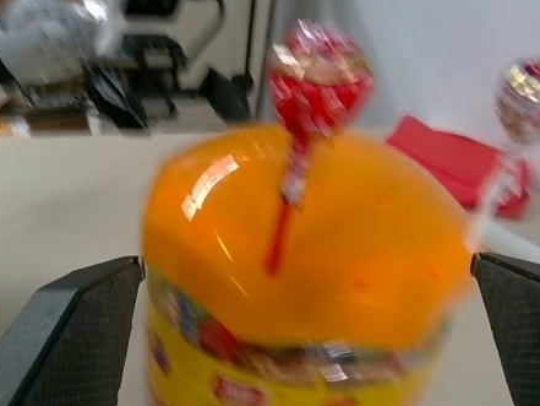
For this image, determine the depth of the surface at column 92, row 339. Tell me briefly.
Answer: The estimated depth of the surface at column 92, row 339 from the camera is 3.0 in.
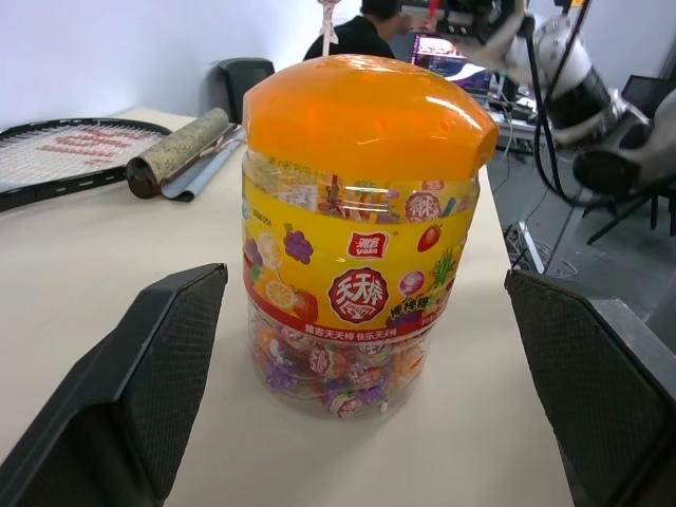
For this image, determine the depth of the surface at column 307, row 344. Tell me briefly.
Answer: The estimated depth of the surface at column 307, row 344 from the camera is 7.7 in.
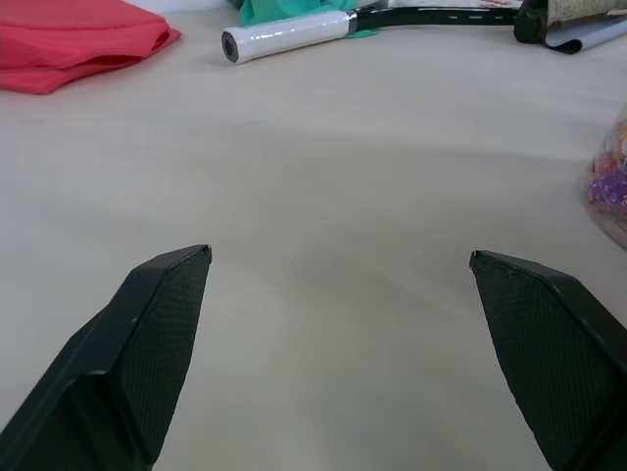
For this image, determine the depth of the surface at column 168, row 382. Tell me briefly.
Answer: The estimated depth of the surface at column 168, row 382 from the camera is 2.9 in.
